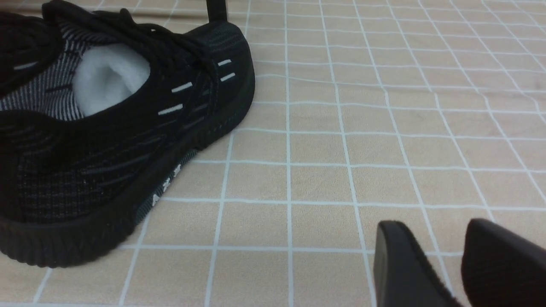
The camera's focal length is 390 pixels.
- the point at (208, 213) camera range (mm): 275
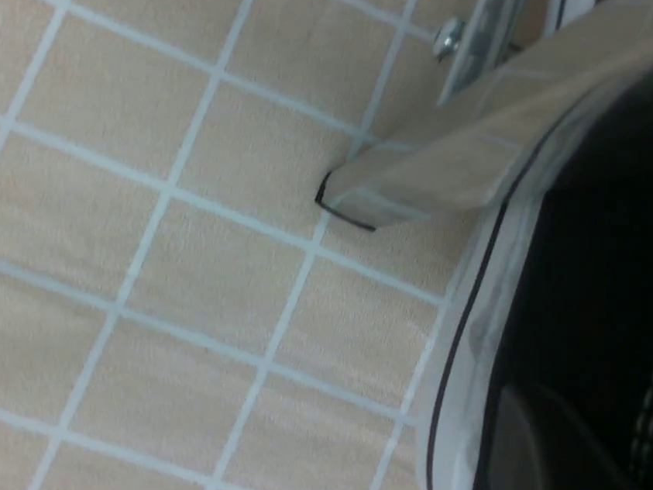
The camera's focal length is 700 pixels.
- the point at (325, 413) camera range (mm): 217
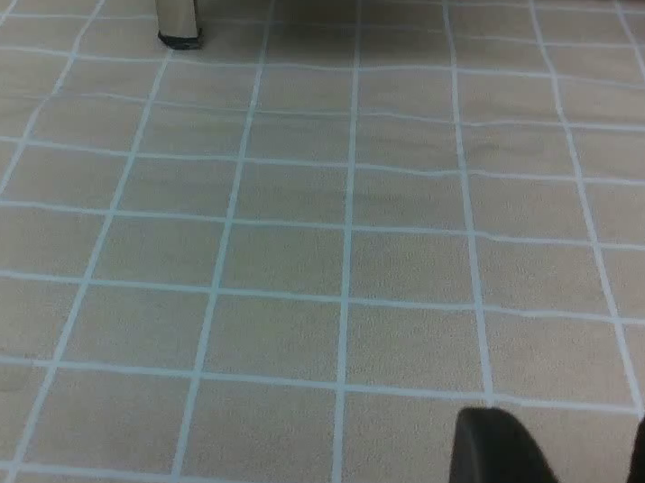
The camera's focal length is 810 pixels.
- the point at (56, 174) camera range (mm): 339
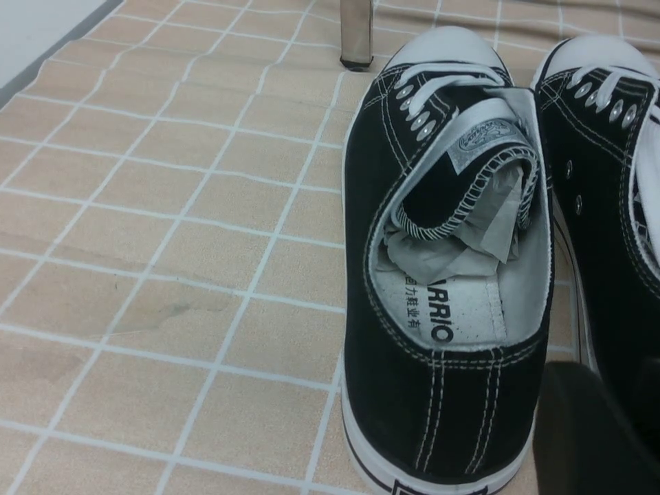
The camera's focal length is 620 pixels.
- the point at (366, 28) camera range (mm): 402
